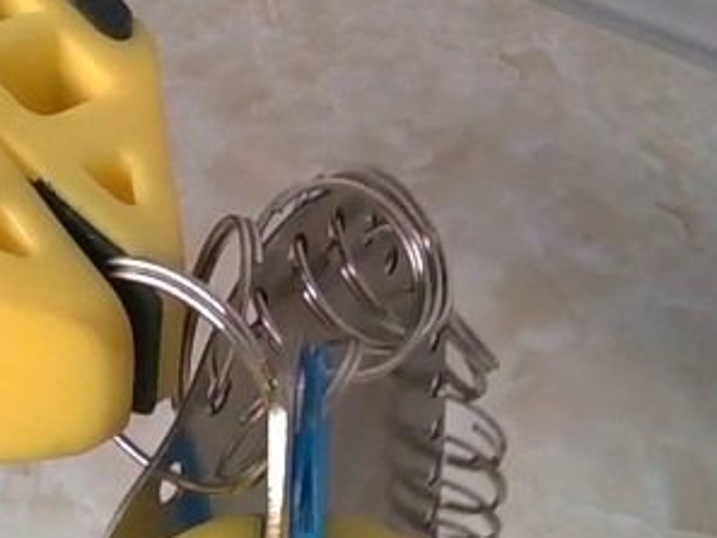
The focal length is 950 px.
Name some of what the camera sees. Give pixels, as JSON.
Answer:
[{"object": "metal strip", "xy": [401, 435]}, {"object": "small key", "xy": [310, 442]}, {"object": "thin silvery keyring", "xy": [201, 312]}]

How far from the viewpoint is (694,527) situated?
400 mm

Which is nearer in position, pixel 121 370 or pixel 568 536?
pixel 121 370

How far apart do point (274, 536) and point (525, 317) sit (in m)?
0.411

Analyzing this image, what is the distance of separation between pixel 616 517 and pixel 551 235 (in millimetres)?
160

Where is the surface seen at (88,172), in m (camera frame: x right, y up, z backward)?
(-0.025, 0.009, -0.085)

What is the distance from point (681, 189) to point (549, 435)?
0.562 ft

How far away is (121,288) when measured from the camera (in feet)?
0.262

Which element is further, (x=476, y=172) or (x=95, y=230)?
(x=476, y=172)

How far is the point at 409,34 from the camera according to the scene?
25.41 inches

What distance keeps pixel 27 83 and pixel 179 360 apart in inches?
1.27

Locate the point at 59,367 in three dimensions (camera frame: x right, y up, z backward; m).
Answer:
(-0.025, -0.008, -0.078)

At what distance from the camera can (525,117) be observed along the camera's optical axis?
22.69 inches

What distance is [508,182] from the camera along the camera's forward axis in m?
0.541

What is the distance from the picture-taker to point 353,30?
2.160 feet

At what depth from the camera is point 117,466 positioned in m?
0.448

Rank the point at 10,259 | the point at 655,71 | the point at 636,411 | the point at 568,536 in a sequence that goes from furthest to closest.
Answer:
the point at 655,71, the point at 636,411, the point at 568,536, the point at 10,259

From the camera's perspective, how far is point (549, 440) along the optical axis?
1.421 feet
